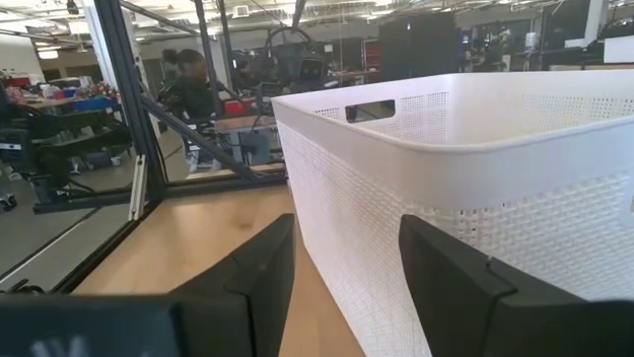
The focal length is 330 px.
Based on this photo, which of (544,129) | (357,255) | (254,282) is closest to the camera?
(254,282)

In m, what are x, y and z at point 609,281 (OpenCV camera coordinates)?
(0.150, 0.053, 0.166)

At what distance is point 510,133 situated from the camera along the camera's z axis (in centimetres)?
42.0

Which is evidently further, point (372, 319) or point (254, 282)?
point (372, 319)

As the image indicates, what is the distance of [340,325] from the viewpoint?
0.326 metres

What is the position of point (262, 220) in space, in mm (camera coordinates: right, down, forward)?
(-98, 75, 586)

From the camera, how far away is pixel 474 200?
0.120 metres

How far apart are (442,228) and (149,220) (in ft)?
2.111

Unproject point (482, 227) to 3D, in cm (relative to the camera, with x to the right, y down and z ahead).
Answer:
(6.4, 1.9, 12.5)

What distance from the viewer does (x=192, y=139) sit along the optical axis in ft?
2.357

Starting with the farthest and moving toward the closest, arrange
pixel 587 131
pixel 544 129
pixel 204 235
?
pixel 204 235 > pixel 544 129 > pixel 587 131

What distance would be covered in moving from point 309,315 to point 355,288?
11.1 cm

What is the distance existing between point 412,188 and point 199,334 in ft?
0.358

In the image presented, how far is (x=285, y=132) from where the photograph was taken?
338 millimetres

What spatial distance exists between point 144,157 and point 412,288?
2.475ft

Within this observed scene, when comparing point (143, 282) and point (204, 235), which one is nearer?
point (143, 282)

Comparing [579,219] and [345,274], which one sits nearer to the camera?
[579,219]

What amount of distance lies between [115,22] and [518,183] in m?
0.771

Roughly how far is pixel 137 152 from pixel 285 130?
0.531 meters

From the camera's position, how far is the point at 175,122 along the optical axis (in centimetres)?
70.8

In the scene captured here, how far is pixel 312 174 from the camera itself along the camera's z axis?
27.9 cm

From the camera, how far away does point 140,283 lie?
43.9cm

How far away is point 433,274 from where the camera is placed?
0.082 meters
